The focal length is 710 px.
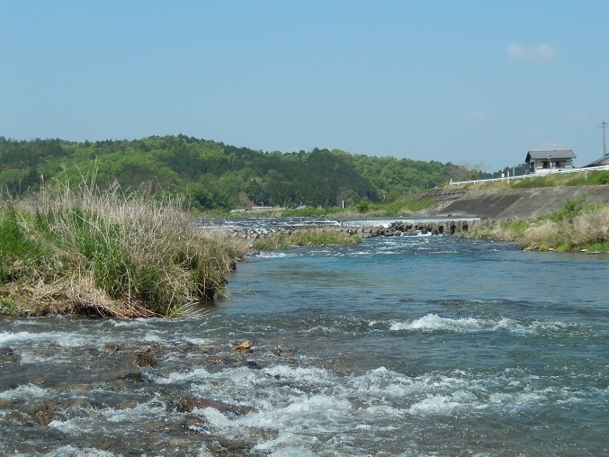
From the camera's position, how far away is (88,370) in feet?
27.8

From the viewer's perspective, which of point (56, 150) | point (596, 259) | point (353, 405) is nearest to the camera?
point (353, 405)

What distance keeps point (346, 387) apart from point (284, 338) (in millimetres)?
3389

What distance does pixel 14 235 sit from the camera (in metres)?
13.1

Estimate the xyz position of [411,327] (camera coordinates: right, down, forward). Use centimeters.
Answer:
(182, 169, 1187)

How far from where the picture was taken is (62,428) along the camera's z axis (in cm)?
628

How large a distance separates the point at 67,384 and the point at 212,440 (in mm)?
2415

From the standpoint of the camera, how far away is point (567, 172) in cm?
7265

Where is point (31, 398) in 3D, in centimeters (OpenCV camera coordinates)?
(-270, 169, 717)

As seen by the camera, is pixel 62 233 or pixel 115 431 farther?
pixel 62 233

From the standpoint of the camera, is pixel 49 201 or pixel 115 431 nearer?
pixel 115 431

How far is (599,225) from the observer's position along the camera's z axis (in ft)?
98.3

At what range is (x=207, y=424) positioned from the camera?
6602mm

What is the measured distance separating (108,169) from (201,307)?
13.1 metres

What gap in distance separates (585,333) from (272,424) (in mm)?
6505

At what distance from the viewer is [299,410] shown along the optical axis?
7075mm

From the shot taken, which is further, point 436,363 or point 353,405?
point 436,363

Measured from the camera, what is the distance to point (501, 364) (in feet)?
29.5

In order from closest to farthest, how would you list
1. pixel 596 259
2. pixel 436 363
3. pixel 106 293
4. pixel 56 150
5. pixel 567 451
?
1. pixel 567 451
2. pixel 436 363
3. pixel 106 293
4. pixel 596 259
5. pixel 56 150

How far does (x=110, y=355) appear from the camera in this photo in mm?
9269

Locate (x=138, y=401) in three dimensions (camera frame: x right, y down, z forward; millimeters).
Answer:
(-1666, 1752, 7222)

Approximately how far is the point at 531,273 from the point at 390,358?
43.4 ft

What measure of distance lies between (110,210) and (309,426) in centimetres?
845
